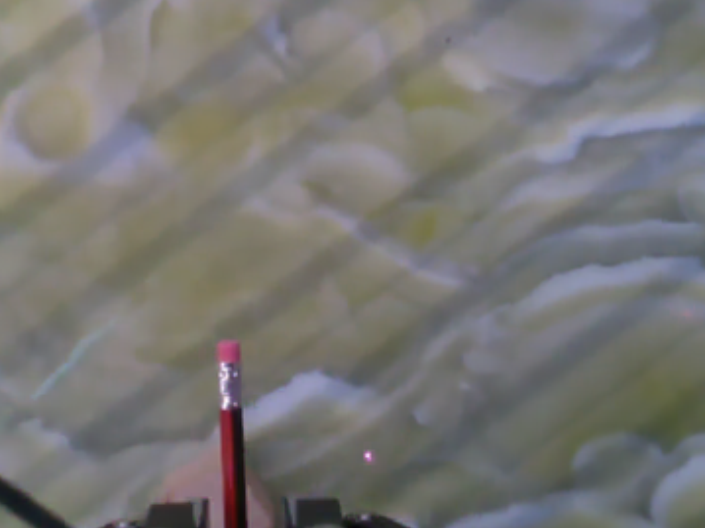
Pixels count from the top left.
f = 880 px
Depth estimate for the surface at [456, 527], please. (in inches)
13.3 inches
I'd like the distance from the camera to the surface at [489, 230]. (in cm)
33.4 centimetres
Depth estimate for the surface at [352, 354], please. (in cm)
32.9 centimetres
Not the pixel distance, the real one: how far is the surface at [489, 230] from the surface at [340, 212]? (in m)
0.056 metres
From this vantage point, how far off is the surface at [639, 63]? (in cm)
34.0 centimetres
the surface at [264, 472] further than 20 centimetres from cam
yes
